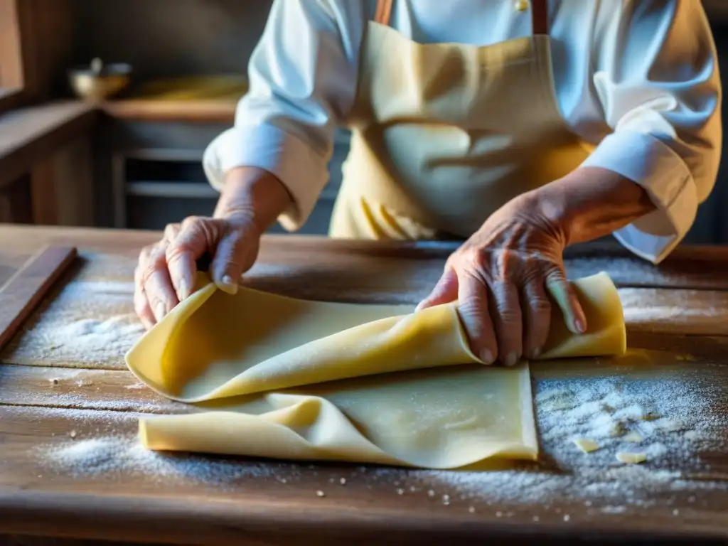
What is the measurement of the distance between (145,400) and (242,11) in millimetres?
2016

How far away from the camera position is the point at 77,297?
1048 millimetres

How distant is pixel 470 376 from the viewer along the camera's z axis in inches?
33.5

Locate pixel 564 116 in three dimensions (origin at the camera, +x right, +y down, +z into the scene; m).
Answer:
(0.30, -0.23, 1.20)

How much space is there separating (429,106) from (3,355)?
69cm

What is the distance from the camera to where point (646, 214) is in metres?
1.12

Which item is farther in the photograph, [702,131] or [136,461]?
[702,131]

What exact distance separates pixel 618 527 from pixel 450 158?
0.76m

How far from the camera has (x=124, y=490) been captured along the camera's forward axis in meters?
0.67

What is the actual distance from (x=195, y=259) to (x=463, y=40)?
52cm

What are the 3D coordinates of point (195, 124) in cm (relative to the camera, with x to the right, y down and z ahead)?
(-49, -43, 238)

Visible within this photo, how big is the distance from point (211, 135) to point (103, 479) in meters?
1.83

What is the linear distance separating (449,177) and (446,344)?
517 mm

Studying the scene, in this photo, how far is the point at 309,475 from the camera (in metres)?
0.69

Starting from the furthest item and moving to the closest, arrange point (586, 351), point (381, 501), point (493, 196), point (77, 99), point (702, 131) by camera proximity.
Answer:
1. point (77, 99)
2. point (493, 196)
3. point (702, 131)
4. point (586, 351)
5. point (381, 501)

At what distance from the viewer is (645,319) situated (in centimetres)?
100

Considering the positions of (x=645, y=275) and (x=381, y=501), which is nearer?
(x=381, y=501)

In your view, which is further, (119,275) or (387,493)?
(119,275)

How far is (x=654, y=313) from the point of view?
1.01 meters

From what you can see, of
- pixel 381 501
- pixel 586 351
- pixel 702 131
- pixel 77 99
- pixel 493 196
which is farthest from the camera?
pixel 77 99

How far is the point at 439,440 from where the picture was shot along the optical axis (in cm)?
74

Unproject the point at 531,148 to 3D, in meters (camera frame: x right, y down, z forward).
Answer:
(0.26, -0.19, 1.26)

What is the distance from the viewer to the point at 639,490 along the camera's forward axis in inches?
26.4
